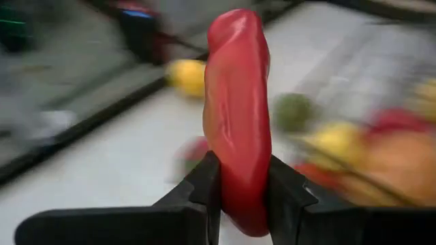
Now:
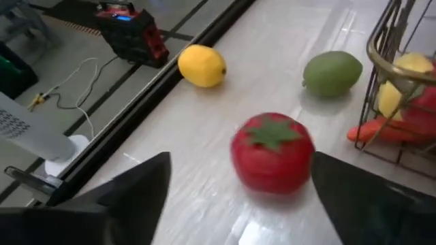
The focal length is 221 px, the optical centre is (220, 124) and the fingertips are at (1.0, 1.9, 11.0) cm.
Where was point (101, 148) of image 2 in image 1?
[83, 128]
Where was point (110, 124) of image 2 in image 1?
[94, 109]
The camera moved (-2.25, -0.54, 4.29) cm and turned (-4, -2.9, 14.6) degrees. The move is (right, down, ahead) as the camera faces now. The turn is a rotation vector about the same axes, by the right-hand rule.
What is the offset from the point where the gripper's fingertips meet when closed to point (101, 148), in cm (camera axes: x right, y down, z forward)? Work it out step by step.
Match in image 1: (83, 128)
Lens distortion: small
With the camera's turn undone = (83, 128) rotated by (4, 2.9, -14.6) degrees = (102, 145)
Parallax in y = 145 - 148 = -3 px, too small to triangulate
Depth by eye: about 25.5 cm
Right of the camera = (x - centre x) * depth / focal length = (101 - 220) * 25.5 / 221 = -13.7 cm
Down from the camera = (y - centre y) * depth / focal length = (148 - 124) * 25.5 / 221 = 2.8 cm
From the fingertips = (right, down, depth) - fingertips = (-13.7, 2.8, 25.5) - (1.0, 1.9, 11.0) = (-14.7, 0.9, 14.5) cm
Would the fingertips close on that exact spot? no
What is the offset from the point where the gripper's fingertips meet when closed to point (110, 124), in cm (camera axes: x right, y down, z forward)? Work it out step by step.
Match in image 1: (94, 109)
Lens distortion: small
With the camera's turn undone = (94, 109) rotated by (4, 2.9, -14.6) degrees = (106, 124)
Parallax in x = 106 - 110 = -4 px, too small to triangulate
Depth by eye: about 27.4 cm
Right of the camera = (x - centre x) * depth / focal length = (110 - 220) * 27.4 / 221 = -13.6 cm
Down from the camera = (y - centre y) * depth / focal length = (124 - 124) * 27.4 / 221 = 0.0 cm
From the fingertips = (right, down, depth) - fingertips = (-13.6, 0.0, 27.4) - (1.0, 1.9, 11.0) = (-14.6, -1.9, 16.4) cm
Would the fingertips close on that exact spot? no
